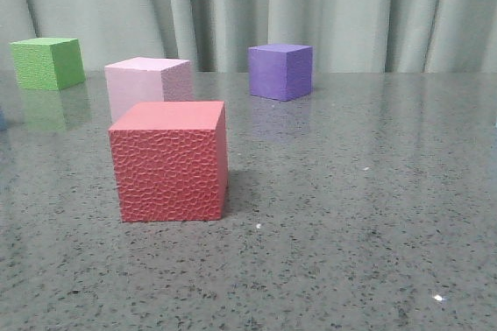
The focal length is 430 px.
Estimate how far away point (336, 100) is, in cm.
73.5
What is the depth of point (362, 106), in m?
0.711
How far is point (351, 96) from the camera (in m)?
0.715
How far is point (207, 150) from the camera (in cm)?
25.0
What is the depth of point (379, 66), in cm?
69.4
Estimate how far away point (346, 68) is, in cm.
70.3
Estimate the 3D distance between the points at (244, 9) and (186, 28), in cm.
10.4
